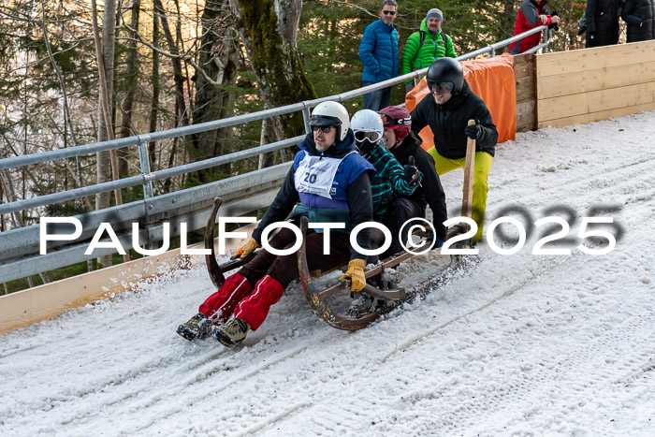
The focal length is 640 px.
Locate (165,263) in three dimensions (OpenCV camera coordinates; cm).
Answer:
(-147, 41, 584)

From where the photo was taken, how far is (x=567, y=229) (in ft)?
21.0

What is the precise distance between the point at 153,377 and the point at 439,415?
73.4 inches

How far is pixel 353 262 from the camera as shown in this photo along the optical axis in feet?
14.7

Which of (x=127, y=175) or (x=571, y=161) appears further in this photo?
(x=127, y=175)

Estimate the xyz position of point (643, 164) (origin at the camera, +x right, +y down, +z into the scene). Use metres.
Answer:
(3.98, -0.68, 8.12)

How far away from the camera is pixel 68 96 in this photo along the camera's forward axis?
487 inches

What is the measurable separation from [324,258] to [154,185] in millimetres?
8932

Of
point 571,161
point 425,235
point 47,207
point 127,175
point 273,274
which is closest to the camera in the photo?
point 273,274

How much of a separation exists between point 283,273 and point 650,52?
895 cm

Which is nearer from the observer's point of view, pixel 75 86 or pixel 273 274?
pixel 273 274

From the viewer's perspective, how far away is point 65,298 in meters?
5.14

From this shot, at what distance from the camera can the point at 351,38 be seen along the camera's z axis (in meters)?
13.2

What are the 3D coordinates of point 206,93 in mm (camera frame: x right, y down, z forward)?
(-2520, -2608, 13406)

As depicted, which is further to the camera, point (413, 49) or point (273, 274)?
point (413, 49)

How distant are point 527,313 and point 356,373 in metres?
1.50

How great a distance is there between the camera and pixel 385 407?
3744 millimetres

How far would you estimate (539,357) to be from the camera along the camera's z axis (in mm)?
4199

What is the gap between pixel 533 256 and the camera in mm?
5922

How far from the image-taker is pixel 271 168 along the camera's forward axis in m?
6.80

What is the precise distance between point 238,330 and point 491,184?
15.1 ft

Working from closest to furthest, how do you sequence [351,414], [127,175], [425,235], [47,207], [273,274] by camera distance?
[351,414] < [273,274] < [425,235] < [47,207] < [127,175]

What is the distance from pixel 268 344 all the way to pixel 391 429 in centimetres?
133
